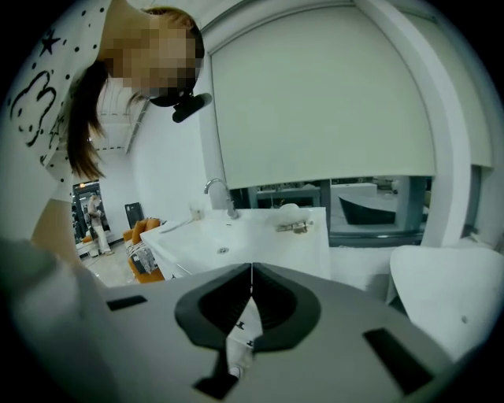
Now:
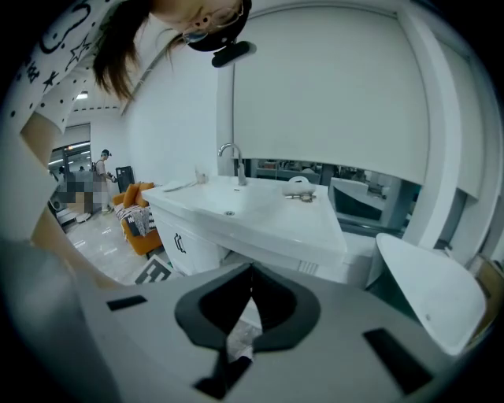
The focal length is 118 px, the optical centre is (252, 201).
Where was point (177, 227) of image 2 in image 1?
[172, 270]
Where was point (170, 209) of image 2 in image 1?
[159, 255]
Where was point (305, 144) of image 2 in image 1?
[295, 163]
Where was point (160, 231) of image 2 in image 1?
[162, 270]
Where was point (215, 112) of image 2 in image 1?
[201, 148]
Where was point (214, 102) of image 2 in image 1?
[199, 138]
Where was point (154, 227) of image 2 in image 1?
[157, 266]
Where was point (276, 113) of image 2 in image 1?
[260, 137]
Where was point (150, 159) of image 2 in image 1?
[153, 196]
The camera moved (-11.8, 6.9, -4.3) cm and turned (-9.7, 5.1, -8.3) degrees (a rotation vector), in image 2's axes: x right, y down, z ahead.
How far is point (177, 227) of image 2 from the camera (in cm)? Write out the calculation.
In image 1: (172, 270)
Lens distortion: too large to triangulate
Depth by eye ≈ 54.6 cm
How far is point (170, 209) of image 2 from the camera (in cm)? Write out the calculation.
In image 1: (159, 255)
Lens distortion: too large to triangulate
Depth by eye ≈ 44.8 cm
